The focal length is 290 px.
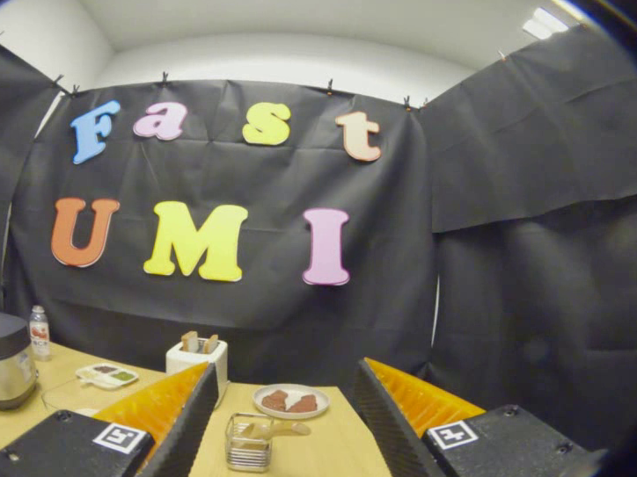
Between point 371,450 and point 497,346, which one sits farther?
point 497,346

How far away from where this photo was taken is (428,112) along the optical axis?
3.845 ft

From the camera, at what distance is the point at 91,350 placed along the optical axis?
72.7 centimetres

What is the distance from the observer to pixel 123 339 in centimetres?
78.6

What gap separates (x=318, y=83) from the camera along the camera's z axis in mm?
1297

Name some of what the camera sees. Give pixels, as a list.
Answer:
- wire chopstick holder (248, 443)

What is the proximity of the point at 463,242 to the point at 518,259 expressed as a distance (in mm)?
266

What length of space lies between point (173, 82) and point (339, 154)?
0.916 metres

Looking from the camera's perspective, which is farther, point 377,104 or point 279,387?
point 377,104

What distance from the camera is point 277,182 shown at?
1.082 meters

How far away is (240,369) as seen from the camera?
873mm

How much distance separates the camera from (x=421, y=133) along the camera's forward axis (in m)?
1.217

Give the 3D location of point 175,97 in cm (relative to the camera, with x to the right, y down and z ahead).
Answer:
(-63.9, -77.3, 107.3)

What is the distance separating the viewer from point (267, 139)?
1.111 m

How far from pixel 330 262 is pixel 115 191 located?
0.893 m

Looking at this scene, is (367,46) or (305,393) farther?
(367,46)

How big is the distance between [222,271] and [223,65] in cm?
122.5

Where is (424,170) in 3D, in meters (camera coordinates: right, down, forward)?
(0.471, -0.338, 1.169)
